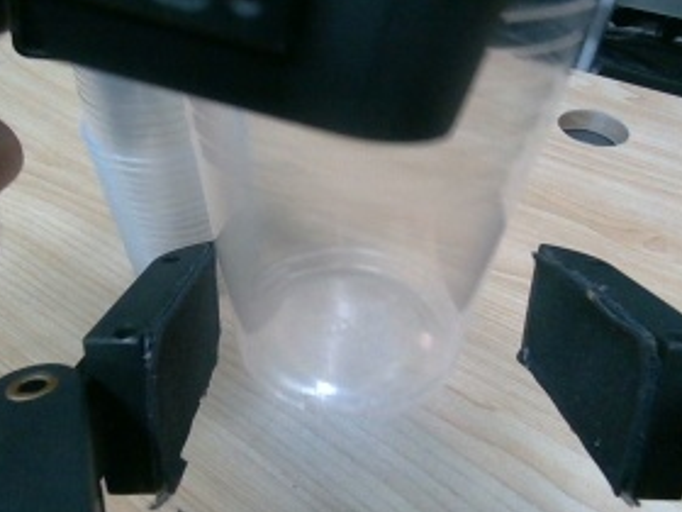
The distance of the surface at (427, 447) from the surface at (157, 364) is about 166 mm.
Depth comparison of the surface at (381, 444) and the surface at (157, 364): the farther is the surface at (381, 444).
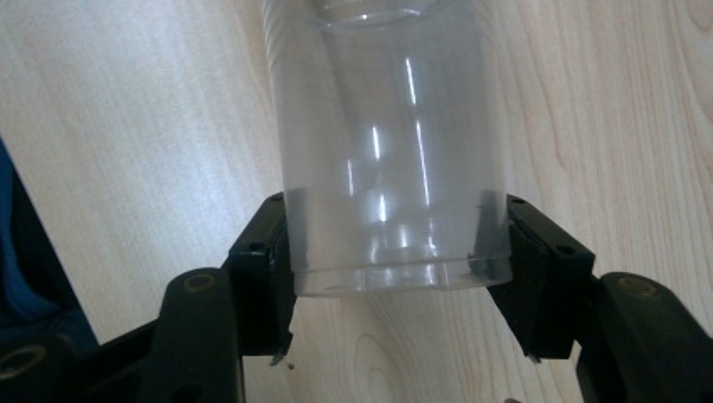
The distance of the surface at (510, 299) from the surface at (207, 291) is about 65 mm.
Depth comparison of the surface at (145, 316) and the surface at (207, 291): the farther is the surface at (145, 316).
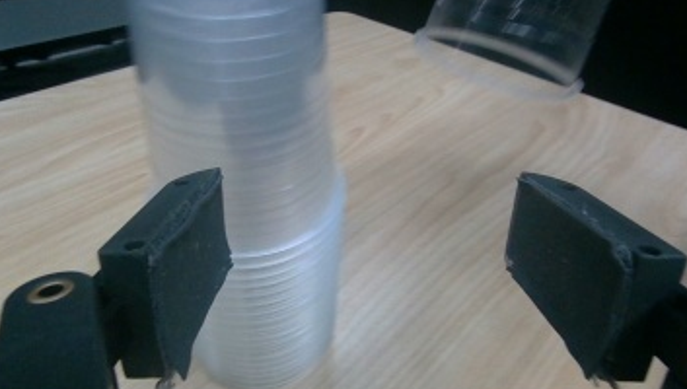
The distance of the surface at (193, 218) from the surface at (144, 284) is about 18 mm.
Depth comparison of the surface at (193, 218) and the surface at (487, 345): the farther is the surface at (487, 345).
